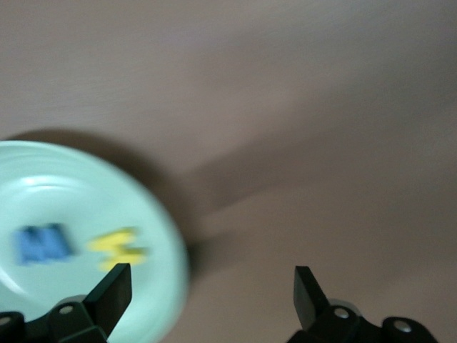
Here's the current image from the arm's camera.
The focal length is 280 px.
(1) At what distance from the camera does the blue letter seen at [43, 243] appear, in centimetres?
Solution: The blue letter seen at [43, 243] sits about 21.0 cm away.
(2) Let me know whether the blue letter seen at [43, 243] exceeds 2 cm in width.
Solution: Yes
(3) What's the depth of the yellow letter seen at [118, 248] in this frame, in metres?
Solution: It's about 0.215 m away.
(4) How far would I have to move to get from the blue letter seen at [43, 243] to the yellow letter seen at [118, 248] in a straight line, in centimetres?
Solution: About 5.6 cm apart.
